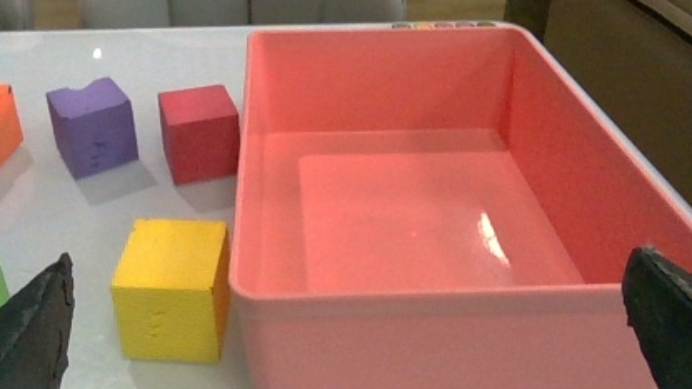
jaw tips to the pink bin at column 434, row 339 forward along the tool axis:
16 centimetres.
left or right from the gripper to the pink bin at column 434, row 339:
Right.
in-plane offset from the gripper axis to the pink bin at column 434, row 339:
8 centimetres to the right, then 19 centimetres down.
